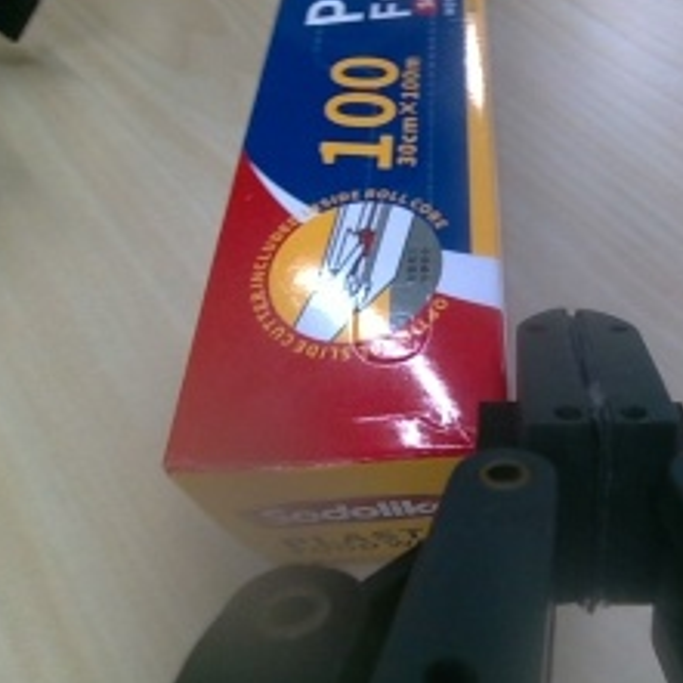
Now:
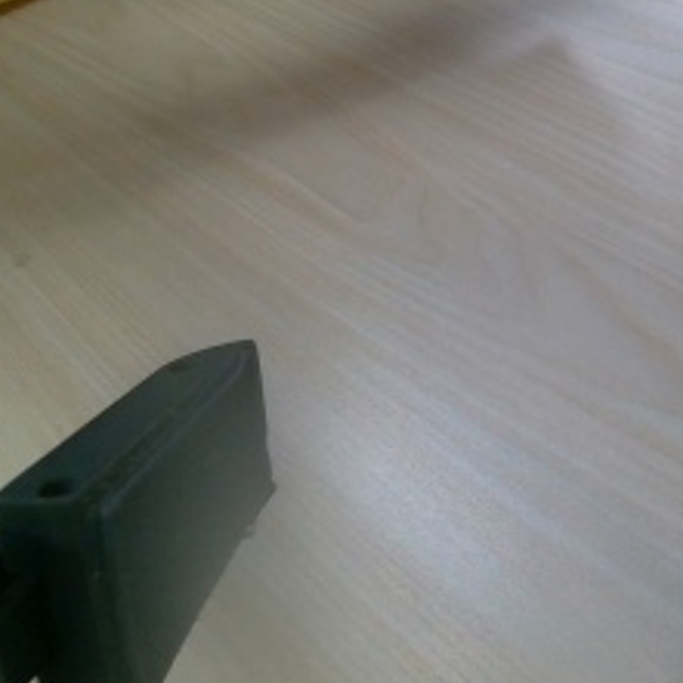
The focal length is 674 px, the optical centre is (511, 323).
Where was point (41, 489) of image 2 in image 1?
on the gripper
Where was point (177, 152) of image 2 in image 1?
[155, 140]
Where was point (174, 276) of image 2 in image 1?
[121, 299]
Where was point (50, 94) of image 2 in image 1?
[30, 45]
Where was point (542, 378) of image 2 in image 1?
hidden
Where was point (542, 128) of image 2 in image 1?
[573, 171]
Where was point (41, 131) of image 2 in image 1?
[11, 90]
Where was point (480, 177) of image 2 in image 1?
hidden
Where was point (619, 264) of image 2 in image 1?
hidden
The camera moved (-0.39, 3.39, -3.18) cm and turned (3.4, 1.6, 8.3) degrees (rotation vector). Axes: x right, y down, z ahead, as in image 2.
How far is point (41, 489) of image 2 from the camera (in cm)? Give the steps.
Same point in image 1: it moves with the camera, so can't triangulate
Estimated depth ≈ 5.9 cm
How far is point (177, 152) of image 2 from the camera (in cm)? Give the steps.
Same point in image 1: (155, 140)
Lens distortion: small
Without the rotation = (155, 140) rotated by (-3.4, -1.6, -8.3) degrees = (115, 234)
Disparity in y = 234 - 152 = 82 px
Pixels from centre = 234 - 323 = -89 px
Depth = (focal length × move down - pixels from centre × move ahead) / disparity = (674 × 3.39 - (-89) × (-3.18)) / 82 = (2284.86 - 283.02) / 82 = 2001.84 / 82 = 24.4 cm
